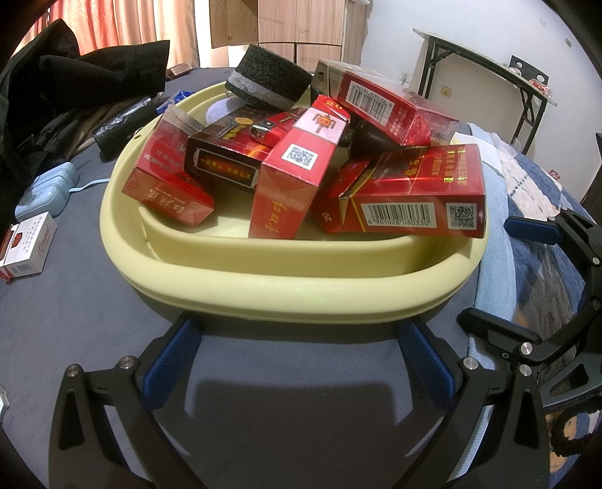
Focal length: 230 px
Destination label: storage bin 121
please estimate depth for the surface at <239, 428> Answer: 7.7 cm
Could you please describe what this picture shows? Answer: The picture shows a pale yellow basin holding several red boxes and a black roll-shaped object on a grey fabric surface, with dark gripper jaws in the foreground and a room behind.
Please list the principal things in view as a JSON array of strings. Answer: ["pale yellow basin", "red boxes", "black roll-shaped object", "black garment", "light blue device", "patterned quilt", "table", "curtain", "gripper jaws"]
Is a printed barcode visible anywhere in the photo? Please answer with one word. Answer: Yes
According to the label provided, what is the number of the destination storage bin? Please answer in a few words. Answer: Storage bin 121
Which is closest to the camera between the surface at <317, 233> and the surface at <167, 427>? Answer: The surface at <167, 427>
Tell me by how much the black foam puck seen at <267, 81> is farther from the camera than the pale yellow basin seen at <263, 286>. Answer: 7.2 cm
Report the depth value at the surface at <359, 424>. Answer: 8.0 cm
